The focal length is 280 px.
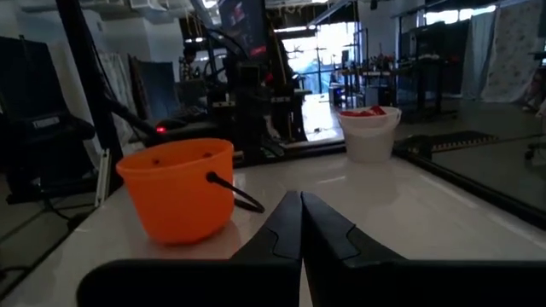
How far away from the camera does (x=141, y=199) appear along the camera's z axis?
1.280ft

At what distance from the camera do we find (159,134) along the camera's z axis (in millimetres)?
736

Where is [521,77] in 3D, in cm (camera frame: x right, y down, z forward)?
(387.8, -123.3, 433.0)

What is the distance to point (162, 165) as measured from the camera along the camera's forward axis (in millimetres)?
510

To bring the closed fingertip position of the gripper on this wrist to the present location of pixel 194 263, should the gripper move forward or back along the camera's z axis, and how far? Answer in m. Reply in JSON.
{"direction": "back", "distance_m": 0.074}

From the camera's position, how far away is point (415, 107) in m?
4.72

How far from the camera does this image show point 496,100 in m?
4.65

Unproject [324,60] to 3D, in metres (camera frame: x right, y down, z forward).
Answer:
(0.955, -1.833, 5.380)

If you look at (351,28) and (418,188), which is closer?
(418,188)

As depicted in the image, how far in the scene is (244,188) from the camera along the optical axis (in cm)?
62.3

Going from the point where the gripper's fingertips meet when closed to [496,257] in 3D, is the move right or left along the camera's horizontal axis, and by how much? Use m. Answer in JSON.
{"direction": "right", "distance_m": 0.253}

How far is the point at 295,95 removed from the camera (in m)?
0.65

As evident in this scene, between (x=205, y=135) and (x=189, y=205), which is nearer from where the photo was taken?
(x=189, y=205)

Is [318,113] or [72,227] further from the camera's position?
[318,113]

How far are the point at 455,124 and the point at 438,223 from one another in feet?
14.34

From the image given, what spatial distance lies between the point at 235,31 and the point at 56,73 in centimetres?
249.4

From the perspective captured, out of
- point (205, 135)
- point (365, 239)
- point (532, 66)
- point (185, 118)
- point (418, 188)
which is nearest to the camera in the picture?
point (365, 239)

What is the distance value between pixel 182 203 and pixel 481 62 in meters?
5.95

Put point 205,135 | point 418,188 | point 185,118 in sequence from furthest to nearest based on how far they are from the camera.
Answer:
1. point 185,118
2. point 205,135
3. point 418,188

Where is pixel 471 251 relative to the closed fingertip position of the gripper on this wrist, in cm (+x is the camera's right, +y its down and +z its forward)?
(23.3, 10.2, 23.3)

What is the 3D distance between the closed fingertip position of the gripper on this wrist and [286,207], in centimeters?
2.1

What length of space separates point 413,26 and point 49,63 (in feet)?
18.52

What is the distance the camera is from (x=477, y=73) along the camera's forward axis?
4.82m

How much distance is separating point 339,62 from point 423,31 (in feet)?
4.90

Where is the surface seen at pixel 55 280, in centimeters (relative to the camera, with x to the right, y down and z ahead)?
(-30.2, 17.2, 37.7)

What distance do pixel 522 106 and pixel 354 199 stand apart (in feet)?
17.62

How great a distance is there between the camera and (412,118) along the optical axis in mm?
4479
